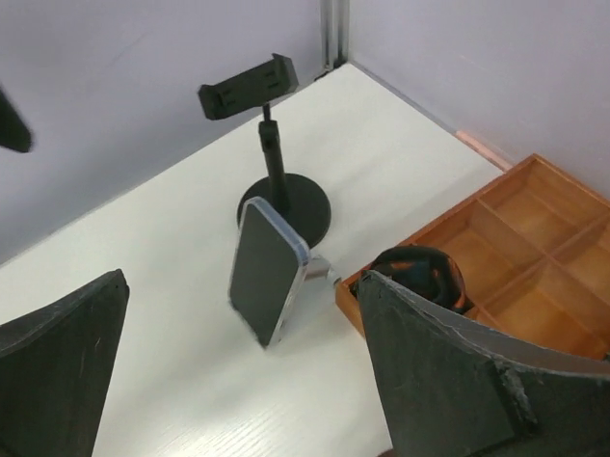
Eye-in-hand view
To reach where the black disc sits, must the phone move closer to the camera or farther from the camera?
farther
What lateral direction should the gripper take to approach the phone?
right
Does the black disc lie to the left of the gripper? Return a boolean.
false
